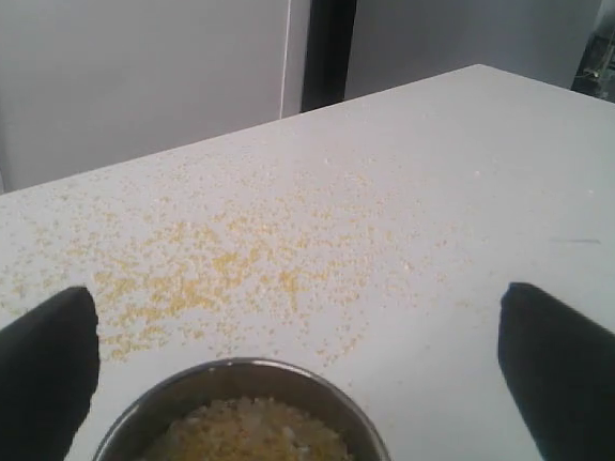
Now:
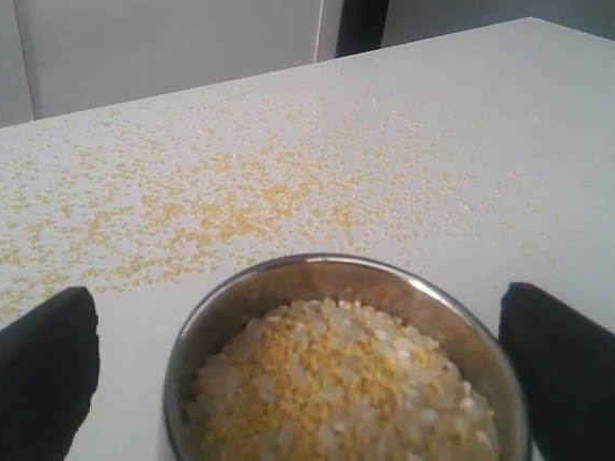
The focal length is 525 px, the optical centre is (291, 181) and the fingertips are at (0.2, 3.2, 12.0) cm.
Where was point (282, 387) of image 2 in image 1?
out of view
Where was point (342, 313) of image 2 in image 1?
[255, 412]
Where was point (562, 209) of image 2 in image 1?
[495, 264]
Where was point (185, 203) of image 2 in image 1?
[137, 277]
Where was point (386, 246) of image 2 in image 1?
[329, 311]
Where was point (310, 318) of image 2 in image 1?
[226, 417]
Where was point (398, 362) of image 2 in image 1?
[297, 458]
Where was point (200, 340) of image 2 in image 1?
[122, 448]
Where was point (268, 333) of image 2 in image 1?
[186, 436]
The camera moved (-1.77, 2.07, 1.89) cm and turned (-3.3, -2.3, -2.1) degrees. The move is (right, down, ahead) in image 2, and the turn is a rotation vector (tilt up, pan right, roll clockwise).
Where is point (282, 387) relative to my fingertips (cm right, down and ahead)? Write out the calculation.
Match in image 1: out of view, so can't triangulate
Estimated depth: about 10.4 cm
Right of the camera = (x - centre x) * depth / focal length = (282 - 291) * 10.4 / 525 = -0.2 cm
Down from the camera = (y - centre y) * depth / focal length = (387 - 181) * 10.4 / 525 = 4.1 cm
Offset = (right, down, depth) - fingertips = (-0.2, 4.1, 10.4) - (0.2, 3.2, 12.0) = (-0.4, 0.9, -1.6) cm
Between the fingers? yes
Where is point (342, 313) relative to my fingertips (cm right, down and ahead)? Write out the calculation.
Match in image 1: (255, 412)
Lens distortion: small
Corrected for the turn = (255, 412) rotated by (3.3, 2.3, 2.1) degrees = (269, 375)
Disparity in x = 269 - 342 = -73 px
Pixels from centre = 269 - 291 = -22 px
Depth = (focal length * move right - pixels from centre * move ahead) / disparity = (525 * (-1.77) - (-22) * 1.89) / (-73) = (-929.25 - (-41.58)) / (-73) = -887.67 / (-73) = 12.2 cm
Right of the camera = (x - centre x) * depth / focal length = (342 - 291) * 12.2 / 525 = 1.2 cm
Down from the camera = (y - centre y) * depth / focal length = (313 - 181) * 12.2 / 525 = 3.1 cm
Offset = (right, down, depth) - fingertips = (1.2, 3.1, 12.2) - (0.2, 3.2, 12.0) = (1.0, -0.1, 0.2) cm
Between the fingers? yes
